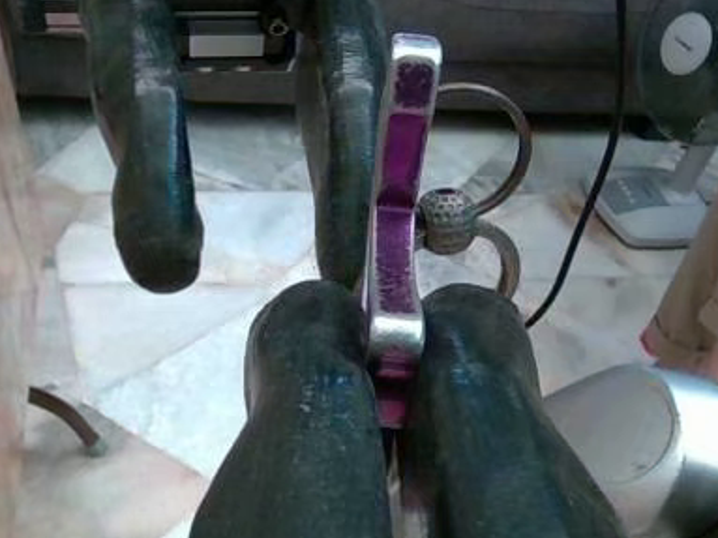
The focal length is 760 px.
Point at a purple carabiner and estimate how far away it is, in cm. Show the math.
Location: (409, 104)
Endpoints: (386, 428), (412, 37)
Apparent span = sqrt((412 - 386)^2 + (428 - 37)^2) = 392 px
Real span ≈ 4.4 cm
Depth = focal length * real span / apparent span = 760 * 4.4 / 392 = 8.5 cm
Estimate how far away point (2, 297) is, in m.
0.700
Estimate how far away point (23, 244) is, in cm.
79.0
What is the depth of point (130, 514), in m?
0.933
